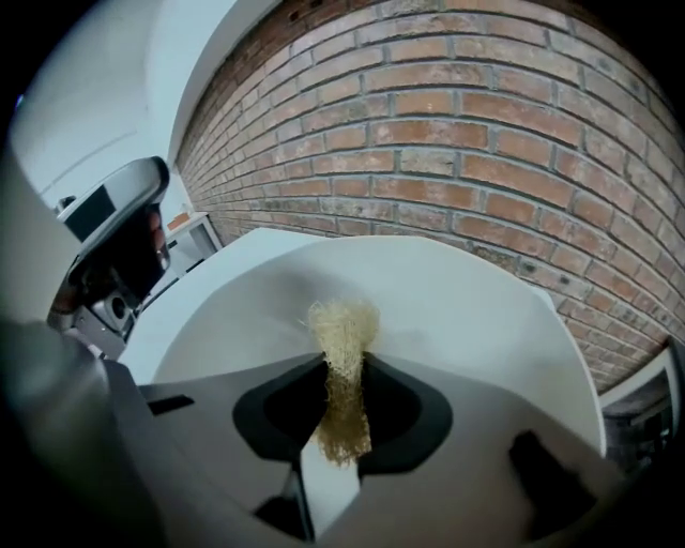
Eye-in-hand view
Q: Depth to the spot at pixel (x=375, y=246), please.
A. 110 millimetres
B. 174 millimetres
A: B
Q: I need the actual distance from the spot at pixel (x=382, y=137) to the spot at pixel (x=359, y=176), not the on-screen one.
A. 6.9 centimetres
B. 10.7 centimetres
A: B
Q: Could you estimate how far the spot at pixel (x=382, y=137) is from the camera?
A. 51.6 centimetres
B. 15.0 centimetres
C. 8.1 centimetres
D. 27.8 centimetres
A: D
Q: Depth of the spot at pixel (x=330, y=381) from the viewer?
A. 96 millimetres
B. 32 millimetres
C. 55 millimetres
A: A
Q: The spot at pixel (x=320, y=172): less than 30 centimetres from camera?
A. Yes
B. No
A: B
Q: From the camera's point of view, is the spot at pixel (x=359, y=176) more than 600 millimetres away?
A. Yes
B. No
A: B
